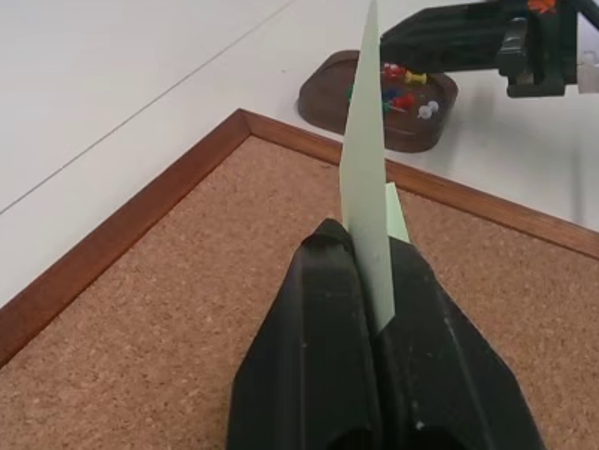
From where the picture was taken, the spot at pixel (x=403, y=188) is about 11.2 in away.
The photo places the spot at pixel (x=535, y=121) at a depth of 13.8 in.
In camera coordinates, the spot at pixel (x=580, y=386) has a depth of 8.1 in.
